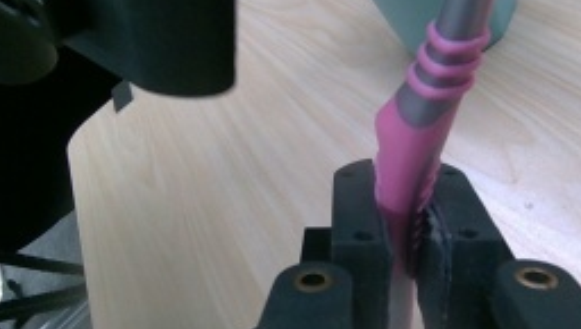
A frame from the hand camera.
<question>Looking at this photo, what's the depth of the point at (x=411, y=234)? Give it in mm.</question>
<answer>About 89mm from the camera.</answer>
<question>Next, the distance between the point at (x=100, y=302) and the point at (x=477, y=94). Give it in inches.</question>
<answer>Straight line: 10.6in.</answer>
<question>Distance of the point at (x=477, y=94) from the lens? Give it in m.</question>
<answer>Estimated at 0.254m.</answer>
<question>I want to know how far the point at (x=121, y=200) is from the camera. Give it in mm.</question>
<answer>Looks like 395mm.</answer>
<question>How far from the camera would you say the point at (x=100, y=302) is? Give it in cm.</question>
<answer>The camera is 33.6cm from the point at (x=100, y=302).</answer>
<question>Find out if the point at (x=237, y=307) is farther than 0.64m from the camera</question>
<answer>Nope</answer>
